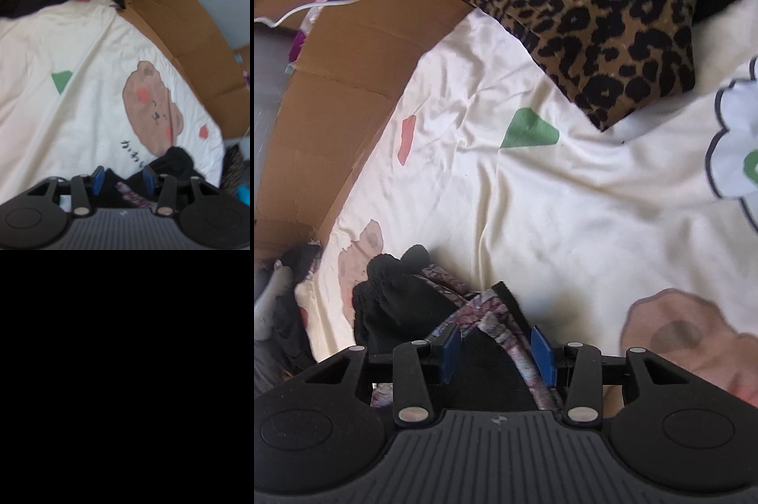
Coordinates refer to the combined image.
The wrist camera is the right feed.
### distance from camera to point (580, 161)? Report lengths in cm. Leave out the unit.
19.8

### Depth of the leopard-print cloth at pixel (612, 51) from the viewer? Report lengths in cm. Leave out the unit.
14.9

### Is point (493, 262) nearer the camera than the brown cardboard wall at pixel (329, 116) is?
yes

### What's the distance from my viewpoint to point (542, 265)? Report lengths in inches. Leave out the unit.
8.6

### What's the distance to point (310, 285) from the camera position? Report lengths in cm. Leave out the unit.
62.1

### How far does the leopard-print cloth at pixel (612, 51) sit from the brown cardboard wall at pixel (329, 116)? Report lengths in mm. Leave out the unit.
516

